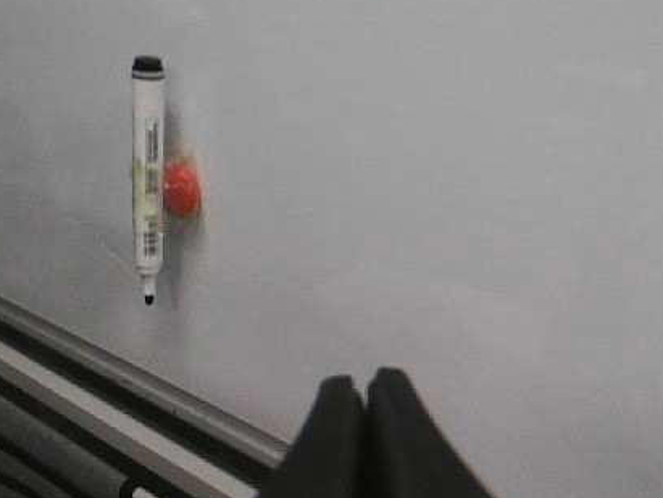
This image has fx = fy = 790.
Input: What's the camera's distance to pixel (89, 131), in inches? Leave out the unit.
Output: 18.1
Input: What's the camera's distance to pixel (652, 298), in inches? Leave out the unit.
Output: 10.7
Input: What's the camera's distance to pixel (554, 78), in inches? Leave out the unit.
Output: 10.6
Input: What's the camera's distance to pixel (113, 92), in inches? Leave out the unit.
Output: 17.1
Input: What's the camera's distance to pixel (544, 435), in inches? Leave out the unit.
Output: 12.5
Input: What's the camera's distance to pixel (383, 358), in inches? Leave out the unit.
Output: 14.2
